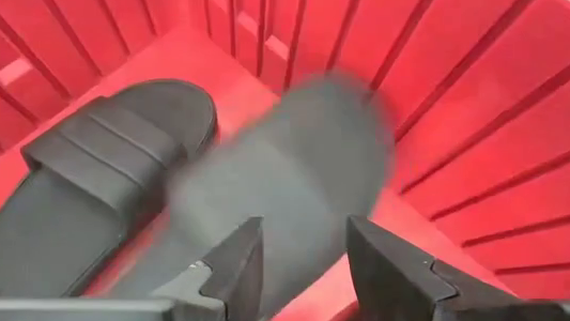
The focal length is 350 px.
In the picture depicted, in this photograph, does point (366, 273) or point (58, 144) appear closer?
point (366, 273)

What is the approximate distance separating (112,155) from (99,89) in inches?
4.08

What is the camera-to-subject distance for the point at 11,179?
0.863 ft

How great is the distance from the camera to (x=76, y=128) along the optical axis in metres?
0.229

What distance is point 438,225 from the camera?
0.286 metres

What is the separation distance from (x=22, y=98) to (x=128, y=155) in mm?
103

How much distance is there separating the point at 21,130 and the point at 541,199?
0.364m

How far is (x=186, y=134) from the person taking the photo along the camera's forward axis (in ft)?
0.860

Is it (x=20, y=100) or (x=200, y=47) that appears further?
(x=200, y=47)

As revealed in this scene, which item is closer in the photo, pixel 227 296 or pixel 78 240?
pixel 227 296

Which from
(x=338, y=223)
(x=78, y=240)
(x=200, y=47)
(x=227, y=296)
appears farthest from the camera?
(x=200, y=47)

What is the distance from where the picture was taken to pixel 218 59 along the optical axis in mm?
321

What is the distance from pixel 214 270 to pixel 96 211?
209mm

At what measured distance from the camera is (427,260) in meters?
0.074

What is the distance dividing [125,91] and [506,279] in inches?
12.88

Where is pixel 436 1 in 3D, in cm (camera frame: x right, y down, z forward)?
(7.0, -7.4, 16.4)

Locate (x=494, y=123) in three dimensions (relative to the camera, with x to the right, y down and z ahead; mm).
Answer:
(111, -19, 187)

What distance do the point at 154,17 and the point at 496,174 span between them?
0.962 feet

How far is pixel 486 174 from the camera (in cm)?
21.5

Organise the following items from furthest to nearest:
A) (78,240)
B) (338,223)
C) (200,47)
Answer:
1. (200,47)
2. (78,240)
3. (338,223)

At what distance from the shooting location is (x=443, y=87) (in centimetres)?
19.4

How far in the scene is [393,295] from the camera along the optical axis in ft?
0.245

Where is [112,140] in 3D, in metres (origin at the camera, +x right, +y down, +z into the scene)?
(-0.117, -0.013, 0.232)
